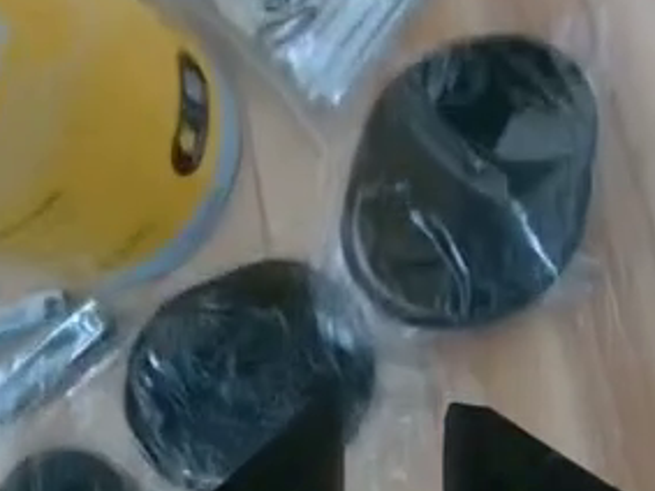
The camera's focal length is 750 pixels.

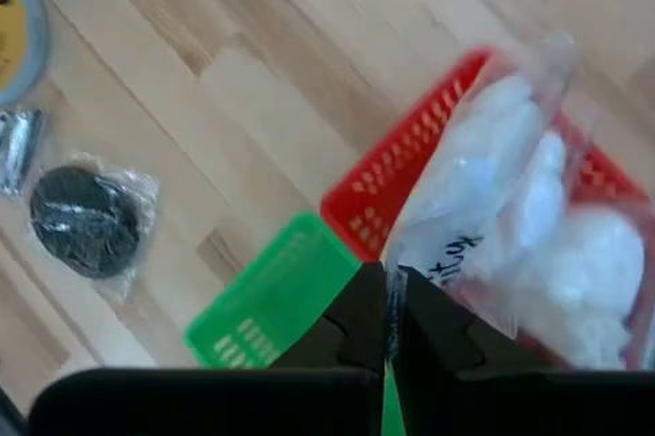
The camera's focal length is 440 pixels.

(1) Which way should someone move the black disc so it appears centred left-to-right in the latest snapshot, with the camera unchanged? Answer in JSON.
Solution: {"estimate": "right"}
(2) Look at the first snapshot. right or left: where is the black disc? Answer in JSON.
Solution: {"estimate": "right"}
